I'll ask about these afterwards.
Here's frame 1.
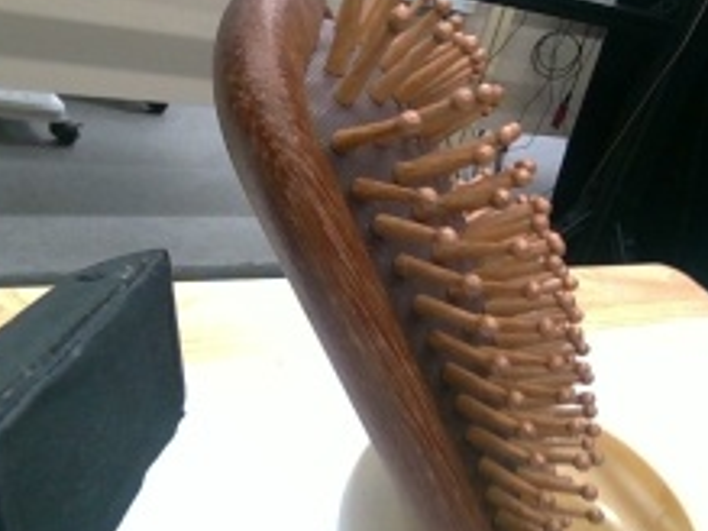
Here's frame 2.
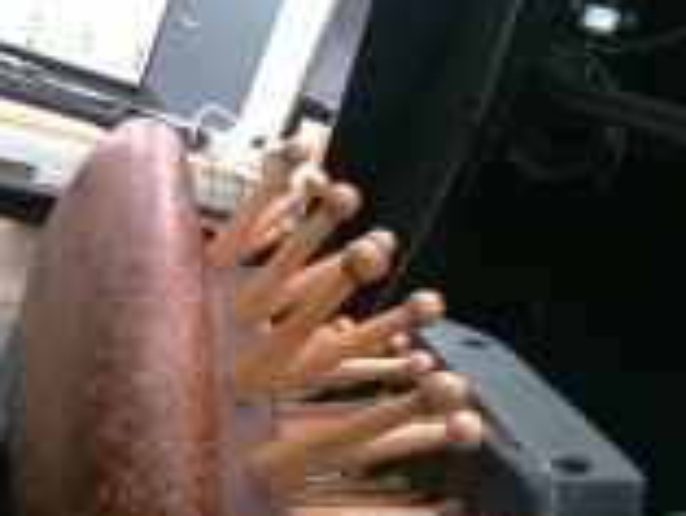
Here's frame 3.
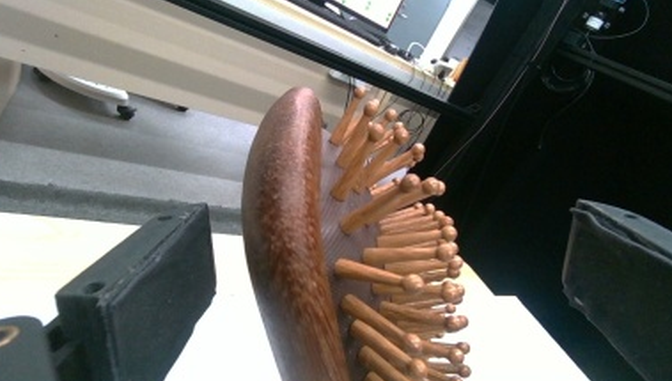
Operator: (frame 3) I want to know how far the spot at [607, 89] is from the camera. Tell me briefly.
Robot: The range from the camera to the spot at [607, 89] is 114.9 centimeters.
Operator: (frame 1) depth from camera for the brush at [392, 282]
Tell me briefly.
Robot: The camera sees the brush at [392, 282] at a depth of 9.7 centimeters.
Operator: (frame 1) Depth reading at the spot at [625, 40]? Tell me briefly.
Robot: The spot at [625, 40] has a depth from the camera of 126.8 centimeters.
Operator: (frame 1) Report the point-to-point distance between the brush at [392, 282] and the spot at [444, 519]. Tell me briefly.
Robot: Going straight from the brush at [392, 282] to the spot at [444, 519] covers 4.2 centimeters.
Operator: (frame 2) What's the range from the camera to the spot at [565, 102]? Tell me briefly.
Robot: The spot at [565, 102] appears at a camera distance of 142.1 centimeters.
